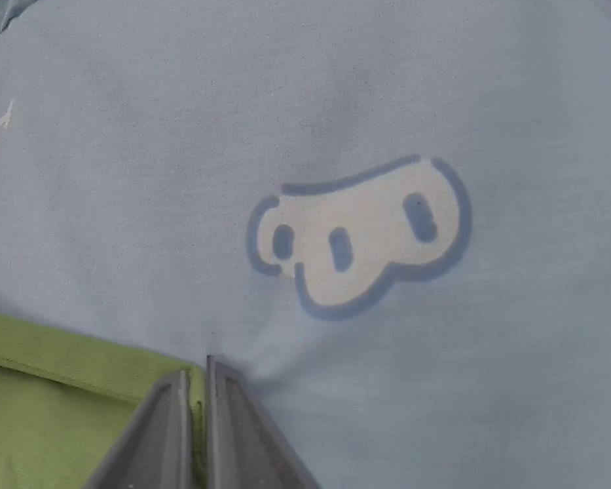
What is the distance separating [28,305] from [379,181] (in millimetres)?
118

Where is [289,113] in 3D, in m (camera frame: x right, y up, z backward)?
(-0.004, 0.039, -0.099)

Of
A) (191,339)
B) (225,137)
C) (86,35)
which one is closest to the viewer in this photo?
(191,339)

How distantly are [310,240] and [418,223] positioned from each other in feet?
0.083

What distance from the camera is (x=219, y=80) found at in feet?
0.364

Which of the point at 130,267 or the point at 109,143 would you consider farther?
the point at 109,143

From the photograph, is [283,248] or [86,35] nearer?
[283,248]

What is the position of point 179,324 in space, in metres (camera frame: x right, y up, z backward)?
(-0.031, -0.021, -0.081)

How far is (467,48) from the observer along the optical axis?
3.76 inches

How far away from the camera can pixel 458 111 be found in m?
0.089

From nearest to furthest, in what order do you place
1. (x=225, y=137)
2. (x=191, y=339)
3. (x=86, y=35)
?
(x=191, y=339) → (x=225, y=137) → (x=86, y=35)

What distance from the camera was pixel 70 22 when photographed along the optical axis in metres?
0.176

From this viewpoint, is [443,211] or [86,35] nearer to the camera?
[443,211]

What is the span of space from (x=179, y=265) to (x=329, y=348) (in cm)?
4.4

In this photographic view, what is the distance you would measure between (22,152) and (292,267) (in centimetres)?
15.0

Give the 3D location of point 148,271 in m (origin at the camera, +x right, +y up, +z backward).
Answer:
(-0.043, -0.008, -0.088)

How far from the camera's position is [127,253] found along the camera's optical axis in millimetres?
91

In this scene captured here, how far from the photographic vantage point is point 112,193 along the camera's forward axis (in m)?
0.101

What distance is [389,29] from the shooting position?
0.104 metres

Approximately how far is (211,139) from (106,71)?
0.089 metres

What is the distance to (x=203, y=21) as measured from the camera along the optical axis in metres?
0.129

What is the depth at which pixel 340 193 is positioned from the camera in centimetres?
8.7

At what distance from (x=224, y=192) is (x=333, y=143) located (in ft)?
0.109
